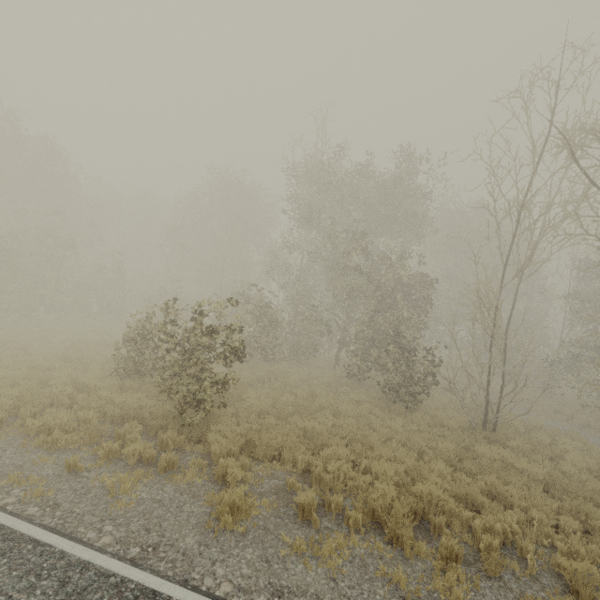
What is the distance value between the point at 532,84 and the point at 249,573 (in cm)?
1219

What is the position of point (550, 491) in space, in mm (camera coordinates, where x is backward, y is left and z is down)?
(-8102, -6772, 5177)

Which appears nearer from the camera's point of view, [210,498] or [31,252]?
[210,498]

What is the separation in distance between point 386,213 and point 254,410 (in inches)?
502

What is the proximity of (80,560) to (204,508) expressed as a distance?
196cm

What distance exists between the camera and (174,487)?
5.98 metres

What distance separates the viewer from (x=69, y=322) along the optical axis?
21984mm

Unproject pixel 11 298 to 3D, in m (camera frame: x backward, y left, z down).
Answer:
(-19.14, 18.39, -0.09)

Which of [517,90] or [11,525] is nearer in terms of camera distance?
[11,525]

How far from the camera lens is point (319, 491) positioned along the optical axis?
6.52m

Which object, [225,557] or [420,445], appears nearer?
[225,557]

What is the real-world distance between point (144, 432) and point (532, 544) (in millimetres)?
8896

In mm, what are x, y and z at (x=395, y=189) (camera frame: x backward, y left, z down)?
(-17922, -5685, -6581)

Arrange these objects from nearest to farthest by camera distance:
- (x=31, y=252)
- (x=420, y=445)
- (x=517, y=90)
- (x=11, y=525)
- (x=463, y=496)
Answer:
(x=11, y=525) → (x=463, y=496) → (x=517, y=90) → (x=420, y=445) → (x=31, y=252)

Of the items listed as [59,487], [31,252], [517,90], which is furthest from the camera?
[31,252]

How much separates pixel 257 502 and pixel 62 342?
15.4m

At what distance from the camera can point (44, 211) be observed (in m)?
19.9

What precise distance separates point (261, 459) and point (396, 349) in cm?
759

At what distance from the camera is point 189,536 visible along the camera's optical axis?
15.8ft

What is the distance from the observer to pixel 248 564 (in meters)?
4.47

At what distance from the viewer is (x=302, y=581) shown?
14.2 ft
